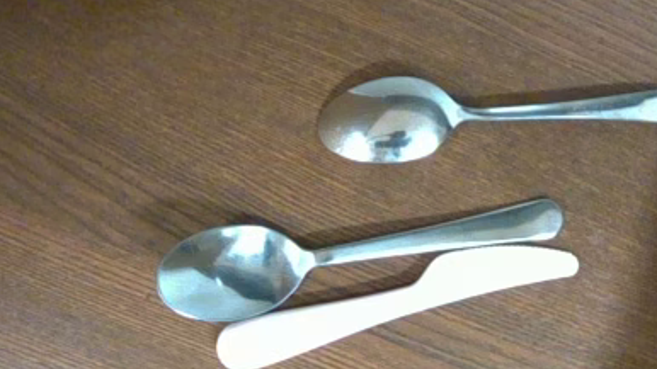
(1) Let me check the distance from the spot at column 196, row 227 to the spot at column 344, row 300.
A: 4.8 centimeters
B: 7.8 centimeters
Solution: B: 7.8 centimeters
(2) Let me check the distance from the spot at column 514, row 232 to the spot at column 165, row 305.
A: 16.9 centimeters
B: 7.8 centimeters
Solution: A: 16.9 centimeters
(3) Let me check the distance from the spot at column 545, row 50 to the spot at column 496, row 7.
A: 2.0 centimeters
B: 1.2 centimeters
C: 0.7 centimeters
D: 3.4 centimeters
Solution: D: 3.4 centimeters
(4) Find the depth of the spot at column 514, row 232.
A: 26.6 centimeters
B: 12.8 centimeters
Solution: A: 26.6 centimeters
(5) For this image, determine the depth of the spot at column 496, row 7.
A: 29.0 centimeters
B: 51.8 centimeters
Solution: A: 29.0 centimeters
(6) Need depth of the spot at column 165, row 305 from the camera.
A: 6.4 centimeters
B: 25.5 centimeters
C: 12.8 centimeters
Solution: B: 25.5 centimeters
